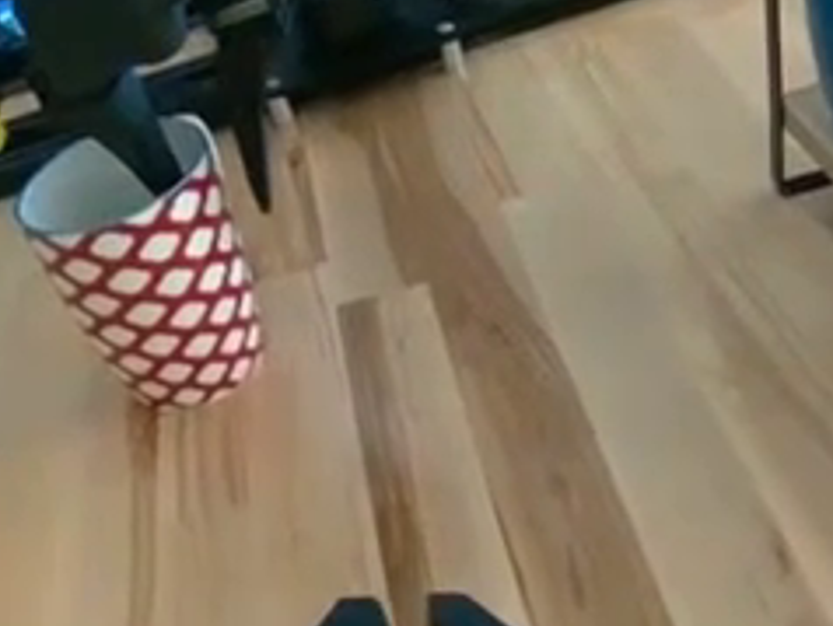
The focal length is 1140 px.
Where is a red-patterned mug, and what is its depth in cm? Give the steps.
Pixel: (134, 250)
Edges: (62, 295), (237, 245)
Size in the image = √((237 - 62)² + (295 - 245)²) = 182 px
Actual size ≈ 7.4 cm
Distance = focal length × actual size / size in the image = 1140 × 7.4 / 182 = 46.4 cm
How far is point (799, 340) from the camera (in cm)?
43.1
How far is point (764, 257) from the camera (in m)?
0.473
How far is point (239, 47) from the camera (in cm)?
44.6
